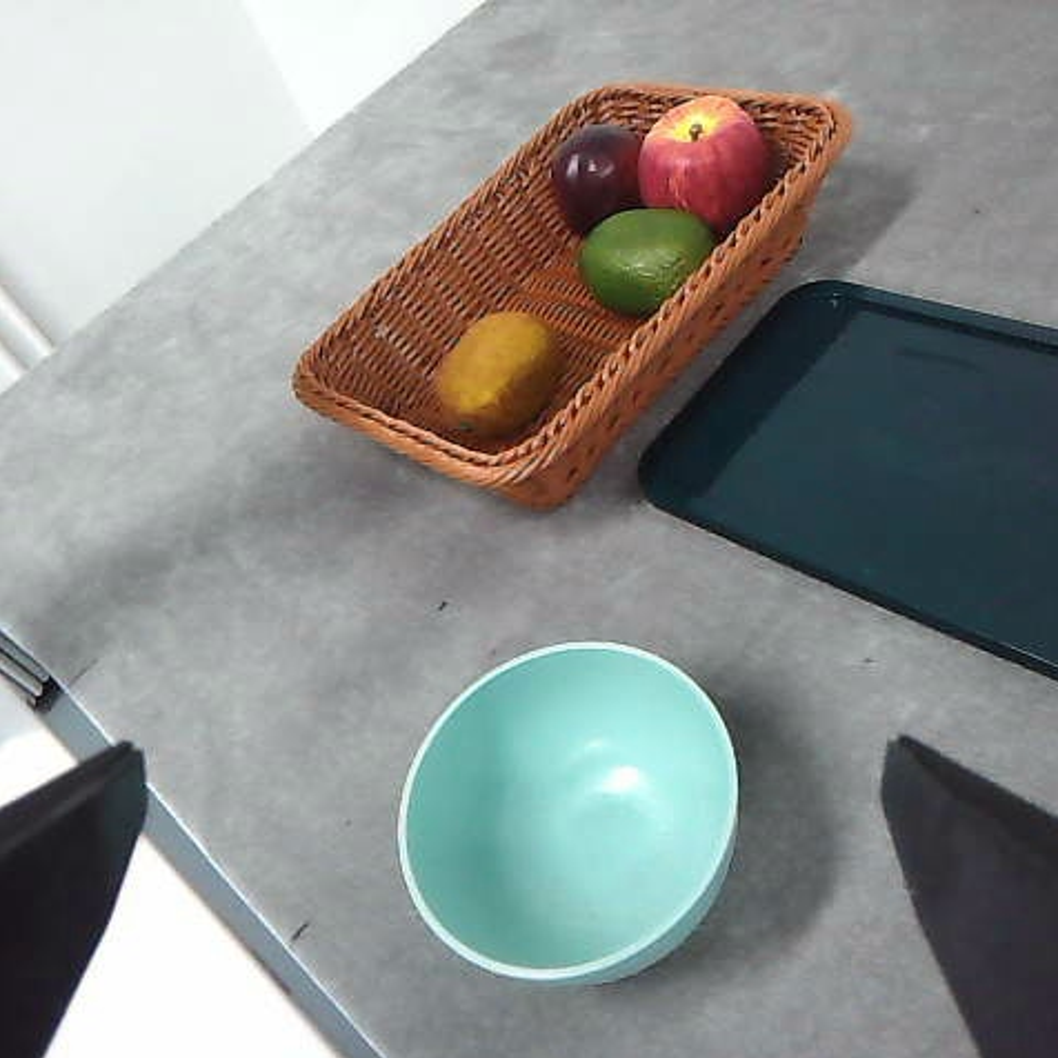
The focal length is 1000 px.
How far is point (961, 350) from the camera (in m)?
0.469
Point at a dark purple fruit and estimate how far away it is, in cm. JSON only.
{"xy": [594, 174], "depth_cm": 55.7}
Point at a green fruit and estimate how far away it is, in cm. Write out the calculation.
Location: (645, 258)
Opposite edges: (596, 298), (682, 211)
Span in the image = sqrt((682 - 596)^2 + (298 - 211)^2) = 122 px
True span ≈ 6.2 cm
Distance = focal length * true span / span in the image = 1000 * 6.2 / 122 = 50.8 cm
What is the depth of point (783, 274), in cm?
55.1
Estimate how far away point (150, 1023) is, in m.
0.402
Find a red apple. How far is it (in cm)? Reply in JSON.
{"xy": [705, 158], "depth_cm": 51.8}
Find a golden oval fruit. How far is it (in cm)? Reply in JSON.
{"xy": [496, 374], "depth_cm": 50.4}
